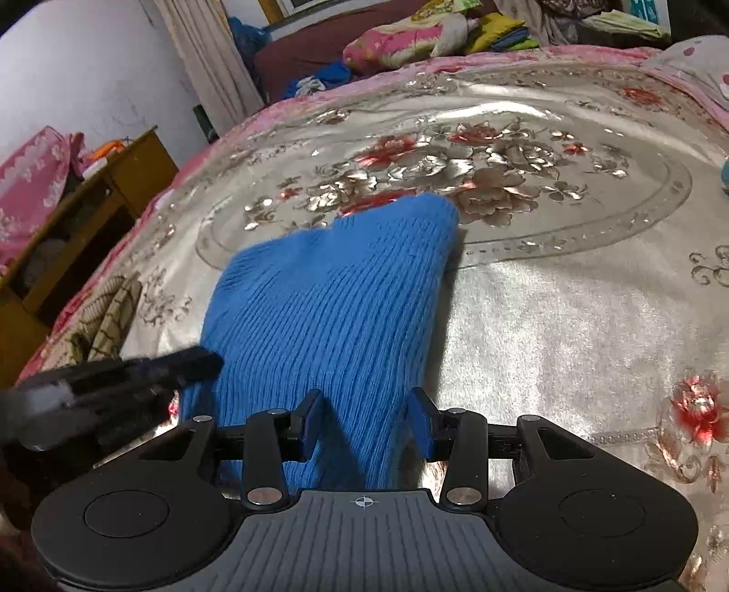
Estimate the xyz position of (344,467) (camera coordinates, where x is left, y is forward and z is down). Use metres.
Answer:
(0.009, 0.136, 0.066)

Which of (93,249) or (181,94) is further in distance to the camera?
(181,94)

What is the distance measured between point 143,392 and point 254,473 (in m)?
0.12

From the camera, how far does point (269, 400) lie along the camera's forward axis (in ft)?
0.58

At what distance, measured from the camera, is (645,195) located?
24.1 centimetres

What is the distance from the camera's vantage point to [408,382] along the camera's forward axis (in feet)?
0.57

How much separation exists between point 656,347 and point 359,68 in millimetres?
1827

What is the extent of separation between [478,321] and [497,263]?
0.06 meters

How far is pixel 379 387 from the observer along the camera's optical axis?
0.531ft

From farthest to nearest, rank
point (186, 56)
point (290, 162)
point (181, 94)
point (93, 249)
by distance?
point (181, 94), point (186, 56), point (93, 249), point (290, 162)

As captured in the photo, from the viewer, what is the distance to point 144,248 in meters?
0.60

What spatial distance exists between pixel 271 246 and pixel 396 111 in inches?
18.15

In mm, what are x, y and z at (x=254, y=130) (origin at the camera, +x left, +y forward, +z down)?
(376, 986, -628)

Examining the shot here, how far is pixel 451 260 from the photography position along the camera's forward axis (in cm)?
26.5

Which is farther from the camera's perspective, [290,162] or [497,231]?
[290,162]

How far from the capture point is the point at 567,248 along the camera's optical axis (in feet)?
0.77

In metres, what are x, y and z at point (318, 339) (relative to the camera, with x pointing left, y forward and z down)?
(0.026, 0.187, 0.013)

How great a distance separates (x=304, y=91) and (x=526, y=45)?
118.6 centimetres

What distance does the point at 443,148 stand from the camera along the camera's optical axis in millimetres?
417

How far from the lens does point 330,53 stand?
5.300 feet

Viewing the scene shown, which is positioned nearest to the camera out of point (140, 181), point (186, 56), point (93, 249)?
point (93, 249)

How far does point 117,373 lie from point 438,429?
212 mm

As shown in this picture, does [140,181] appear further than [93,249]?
Yes
